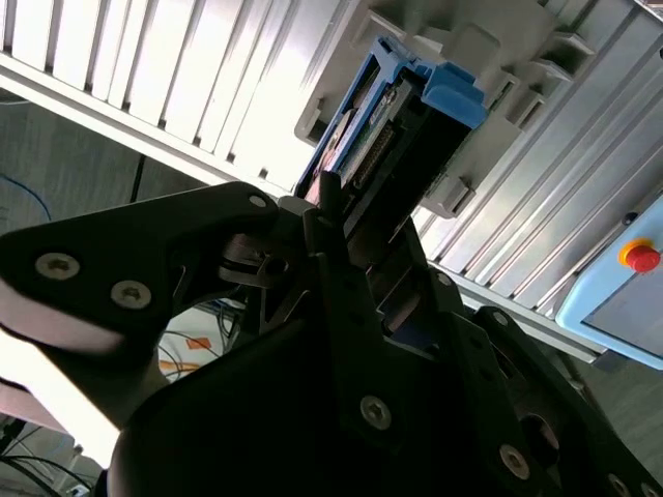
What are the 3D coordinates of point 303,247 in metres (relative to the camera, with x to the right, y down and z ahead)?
(-0.008, 0.000, 0.114)

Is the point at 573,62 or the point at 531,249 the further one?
the point at 531,249

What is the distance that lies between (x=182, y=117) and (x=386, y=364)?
16.72 inches

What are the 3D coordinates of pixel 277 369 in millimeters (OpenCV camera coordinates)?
(-10, 22, 75)

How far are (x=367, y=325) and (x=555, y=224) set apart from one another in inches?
18.72

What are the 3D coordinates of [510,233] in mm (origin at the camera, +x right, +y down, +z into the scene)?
(215, -15, 490)

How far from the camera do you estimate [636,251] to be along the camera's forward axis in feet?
1.445

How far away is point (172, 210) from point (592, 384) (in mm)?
2280

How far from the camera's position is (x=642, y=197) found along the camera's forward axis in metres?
0.460

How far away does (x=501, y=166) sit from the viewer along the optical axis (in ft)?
1.467

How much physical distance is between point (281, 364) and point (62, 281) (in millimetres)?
40

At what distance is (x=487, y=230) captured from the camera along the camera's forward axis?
489mm

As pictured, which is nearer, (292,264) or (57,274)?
(57,274)

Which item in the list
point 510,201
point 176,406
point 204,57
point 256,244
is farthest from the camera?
point 510,201

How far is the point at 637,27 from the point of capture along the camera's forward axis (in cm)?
37.6

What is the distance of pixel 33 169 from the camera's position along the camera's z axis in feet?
4.444

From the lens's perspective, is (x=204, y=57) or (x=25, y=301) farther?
(x=204, y=57)

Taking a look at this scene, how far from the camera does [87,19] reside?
0.388 m

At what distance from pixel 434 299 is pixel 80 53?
17.84 inches

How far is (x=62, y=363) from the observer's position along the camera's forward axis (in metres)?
0.067

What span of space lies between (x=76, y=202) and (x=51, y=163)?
5.80 inches

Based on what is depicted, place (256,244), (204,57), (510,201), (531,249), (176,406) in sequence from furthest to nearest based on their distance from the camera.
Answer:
(531,249) → (510,201) → (204,57) → (256,244) → (176,406)

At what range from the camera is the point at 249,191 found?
11.5cm
